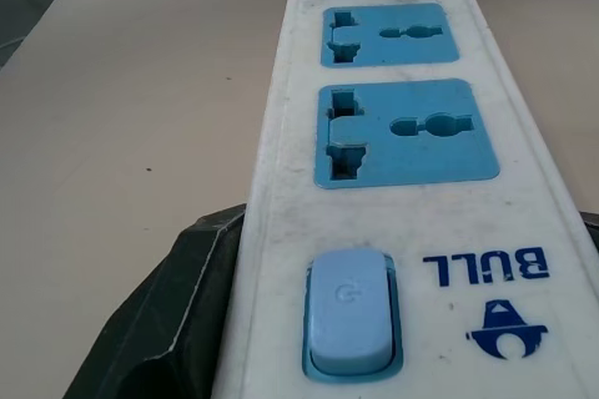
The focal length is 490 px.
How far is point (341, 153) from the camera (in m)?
0.087
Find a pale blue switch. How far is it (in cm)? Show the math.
Location: (347, 309)
Edges: (350, 249), (350, 375)
Span in the image = 375 - 249 = 126 px
Physical span ≈ 1.7 cm
Depth = focal length * physical span / span in the image = 490 * 1.7 / 126 = 6.6 cm
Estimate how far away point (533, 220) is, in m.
0.076
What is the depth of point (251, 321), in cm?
6.6
